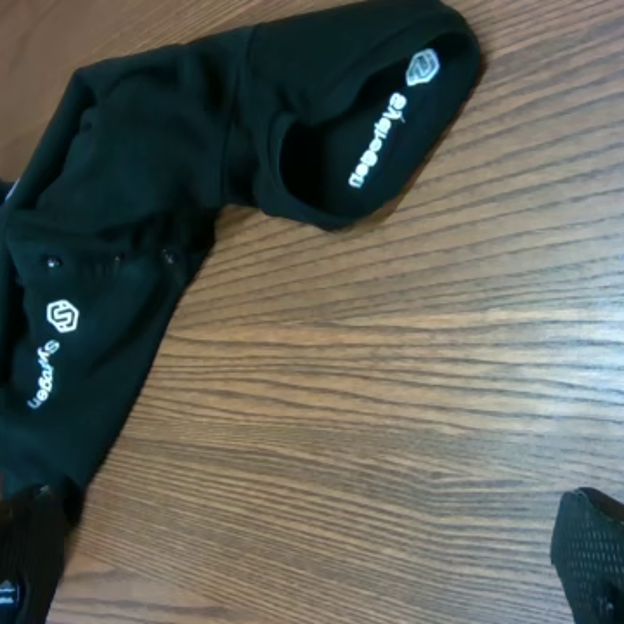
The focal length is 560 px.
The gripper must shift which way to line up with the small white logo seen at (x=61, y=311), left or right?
Left

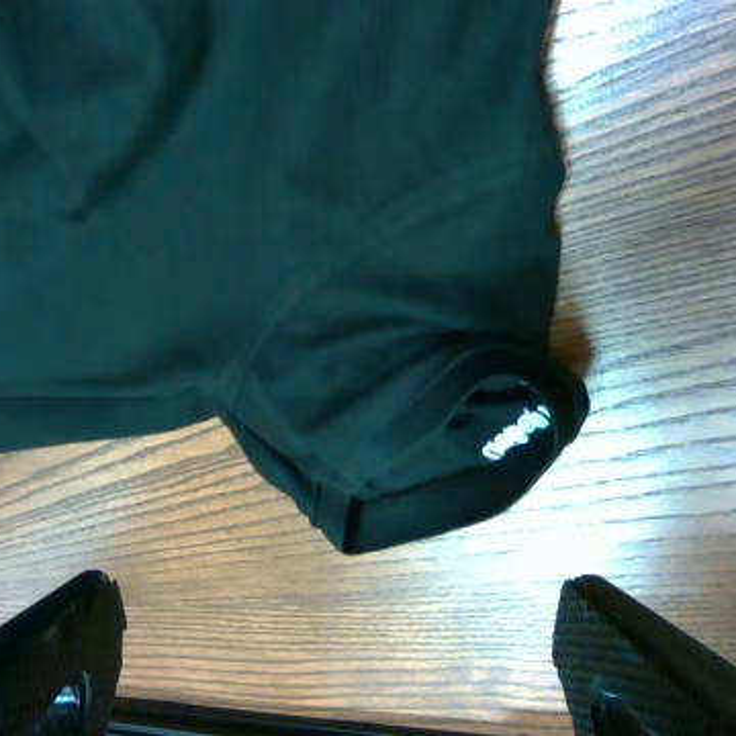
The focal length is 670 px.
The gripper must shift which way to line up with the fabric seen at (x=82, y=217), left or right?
Left

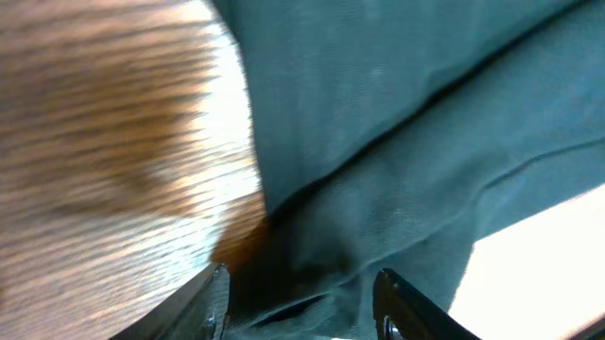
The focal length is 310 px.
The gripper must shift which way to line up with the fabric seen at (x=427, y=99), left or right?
Right

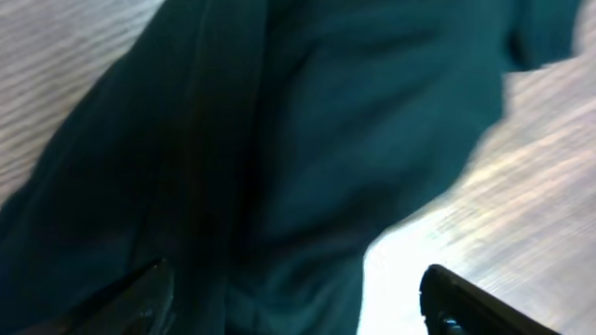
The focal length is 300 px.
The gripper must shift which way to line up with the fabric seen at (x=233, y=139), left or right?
Left

